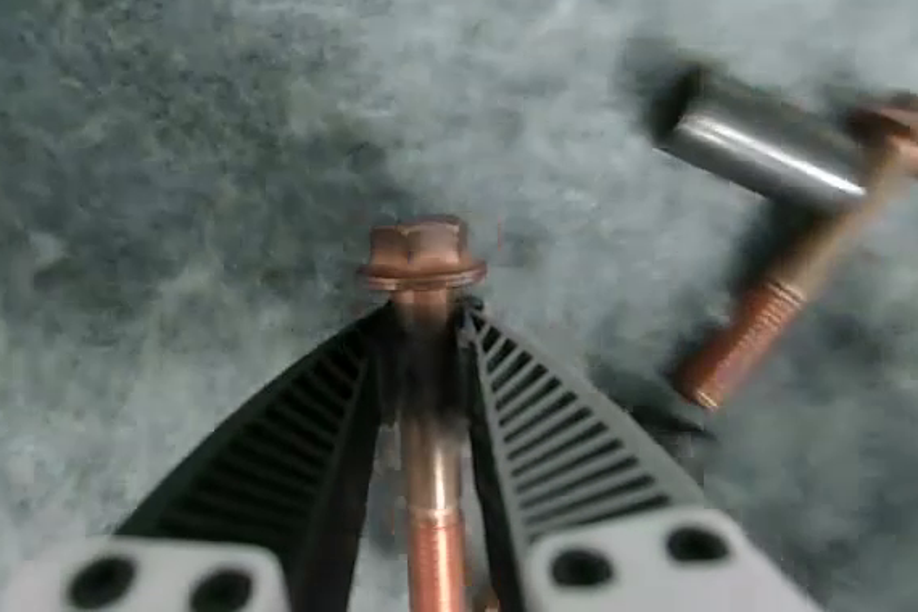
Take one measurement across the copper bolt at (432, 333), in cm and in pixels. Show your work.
True span ≈ 5.4 cm
Edge pixels: (416, 221), (463, 540)
Span in the image = √((463 - 416)² + (540 - 221)²) = 322 px
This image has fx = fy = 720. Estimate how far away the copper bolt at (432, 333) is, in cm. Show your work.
Depth = focal length × true span / span in the image = 720 × 5.4 / 322 = 12.1 cm
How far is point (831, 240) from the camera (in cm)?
14.6
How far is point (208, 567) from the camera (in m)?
0.070
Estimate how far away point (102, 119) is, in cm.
13.8
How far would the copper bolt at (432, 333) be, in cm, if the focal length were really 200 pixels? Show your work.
Depth = focal length × true span / span in the image = 200 × 5.4 / 322 = 3.4 cm
